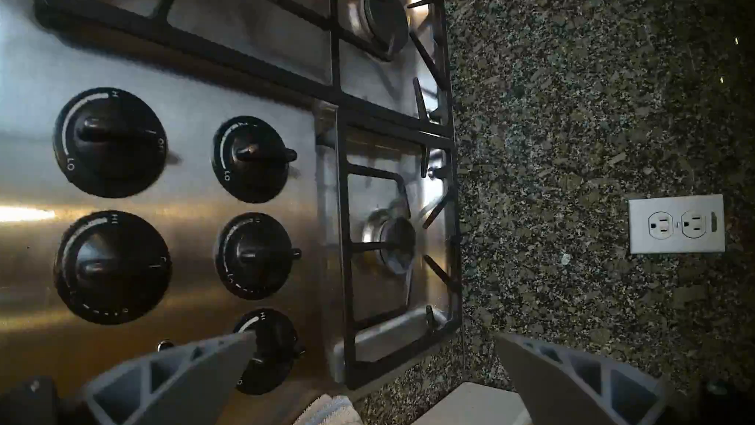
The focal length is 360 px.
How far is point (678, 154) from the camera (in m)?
0.39
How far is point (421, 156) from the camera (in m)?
0.46
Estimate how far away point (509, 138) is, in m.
0.53
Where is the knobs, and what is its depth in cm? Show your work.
Pixel: (111, 143)
Opposite edges: (52, 143), (167, 143)
Span in pixels = 167 - 52 = 115 px
Physical span ≈ 6.8 cm
Depth = focal length · physical span / span in pixels = 360 · 6.8 / 115 = 21.3 cm
